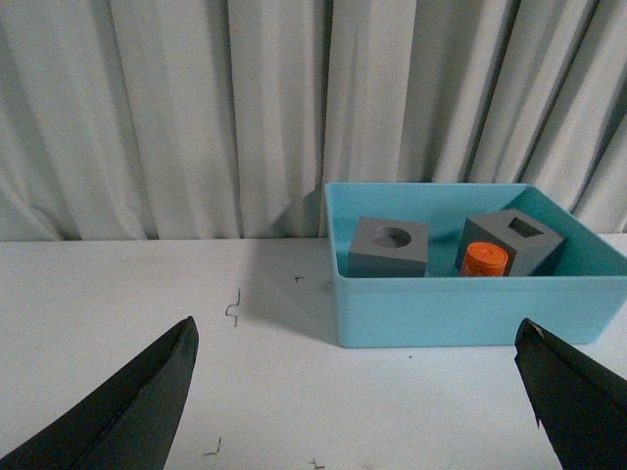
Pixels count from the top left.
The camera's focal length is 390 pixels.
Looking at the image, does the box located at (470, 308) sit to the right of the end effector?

yes

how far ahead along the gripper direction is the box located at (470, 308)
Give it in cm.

about 23.6 cm

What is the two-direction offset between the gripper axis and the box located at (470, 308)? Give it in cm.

15.5 cm right; 19.4 cm down

